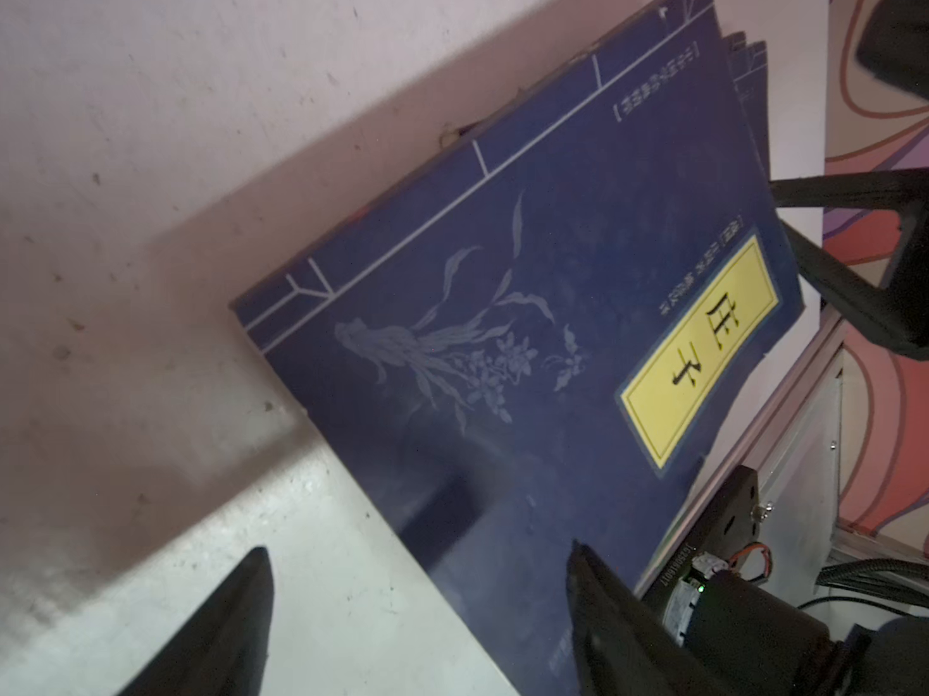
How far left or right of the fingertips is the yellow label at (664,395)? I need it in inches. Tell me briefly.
It comes to 3.2 in to the right.
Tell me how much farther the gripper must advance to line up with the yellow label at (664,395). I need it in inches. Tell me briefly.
Something like 2.1 in.
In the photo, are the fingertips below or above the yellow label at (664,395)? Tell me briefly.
The fingertips appear below the yellow label at (664,395) in the photo.
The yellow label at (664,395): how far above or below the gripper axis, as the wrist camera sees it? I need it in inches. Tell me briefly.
0.3 in up in the tool frame.
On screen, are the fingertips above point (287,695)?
Yes.
